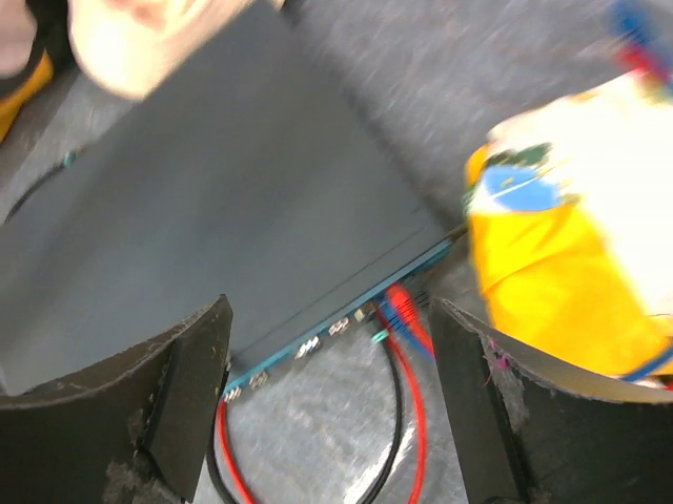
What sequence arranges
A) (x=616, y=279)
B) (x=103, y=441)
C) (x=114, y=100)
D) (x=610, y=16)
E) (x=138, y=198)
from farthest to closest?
1. (x=114, y=100)
2. (x=138, y=198)
3. (x=610, y=16)
4. (x=616, y=279)
5. (x=103, y=441)

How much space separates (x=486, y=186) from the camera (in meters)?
0.290

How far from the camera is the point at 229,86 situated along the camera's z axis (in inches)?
14.95

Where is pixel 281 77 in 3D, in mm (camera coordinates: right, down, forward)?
(-47, -156, 363)

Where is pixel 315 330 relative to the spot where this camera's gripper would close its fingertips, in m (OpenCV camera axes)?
(-0.012, 0.040, 0.173)

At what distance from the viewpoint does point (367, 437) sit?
354mm

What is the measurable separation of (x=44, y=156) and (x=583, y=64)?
1.909ft

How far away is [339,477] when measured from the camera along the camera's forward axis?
0.358 m

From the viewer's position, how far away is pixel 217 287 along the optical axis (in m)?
0.355

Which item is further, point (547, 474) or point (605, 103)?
point (605, 103)

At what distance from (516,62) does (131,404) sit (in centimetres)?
38.3

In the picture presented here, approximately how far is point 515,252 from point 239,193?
0.748 ft

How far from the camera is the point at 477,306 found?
0.338m

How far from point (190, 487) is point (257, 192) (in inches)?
10.74

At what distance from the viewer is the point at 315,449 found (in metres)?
0.366

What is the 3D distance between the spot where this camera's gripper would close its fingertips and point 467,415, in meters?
0.059

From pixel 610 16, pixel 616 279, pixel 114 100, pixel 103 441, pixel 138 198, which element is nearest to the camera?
pixel 103 441

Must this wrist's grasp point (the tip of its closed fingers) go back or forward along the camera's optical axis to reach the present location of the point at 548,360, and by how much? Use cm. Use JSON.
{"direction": "back", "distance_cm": 6.0}

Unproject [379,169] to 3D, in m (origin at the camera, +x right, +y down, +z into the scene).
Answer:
(0.035, -0.065, 0.322)

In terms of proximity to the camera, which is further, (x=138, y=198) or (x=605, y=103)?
(x=138, y=198)

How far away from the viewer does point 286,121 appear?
13.97 inches

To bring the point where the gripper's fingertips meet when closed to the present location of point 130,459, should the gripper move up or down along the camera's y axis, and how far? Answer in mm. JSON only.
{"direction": "down", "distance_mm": 18}

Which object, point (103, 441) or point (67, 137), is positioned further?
point (67, 137)

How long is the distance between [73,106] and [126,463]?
1.788 feet

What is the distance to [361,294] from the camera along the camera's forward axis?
0.315 m

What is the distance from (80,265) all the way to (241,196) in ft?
0.621

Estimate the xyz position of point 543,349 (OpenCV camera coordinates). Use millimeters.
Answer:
(141, 65, 276)
